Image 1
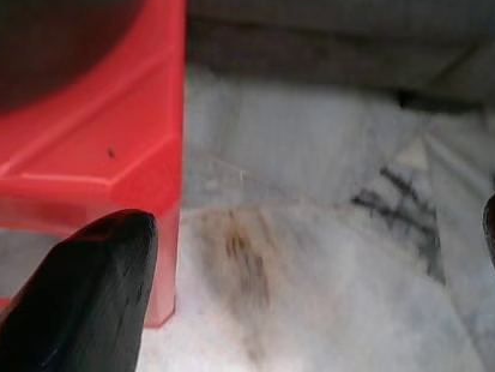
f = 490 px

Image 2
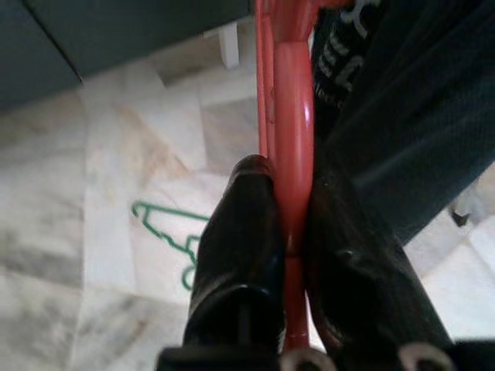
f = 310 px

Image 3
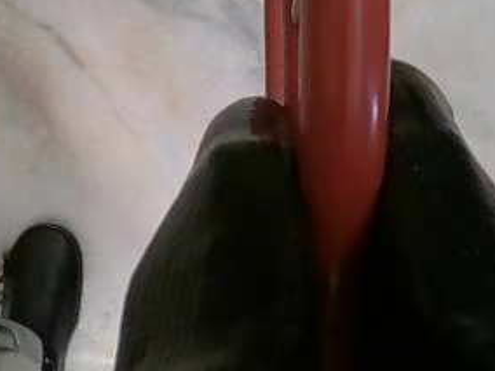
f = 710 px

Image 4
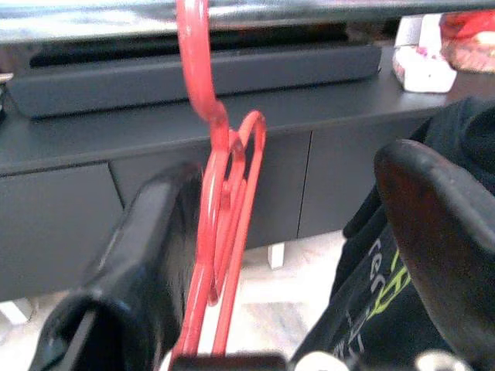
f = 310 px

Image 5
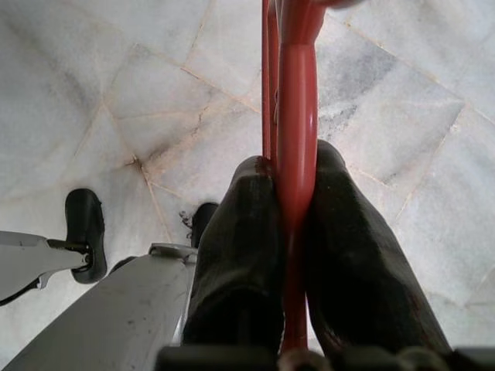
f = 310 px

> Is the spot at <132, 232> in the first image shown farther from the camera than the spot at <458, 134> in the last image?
no
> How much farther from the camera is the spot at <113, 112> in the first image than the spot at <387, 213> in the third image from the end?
17.4 cm
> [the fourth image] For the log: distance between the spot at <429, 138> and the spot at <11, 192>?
59.7 cm
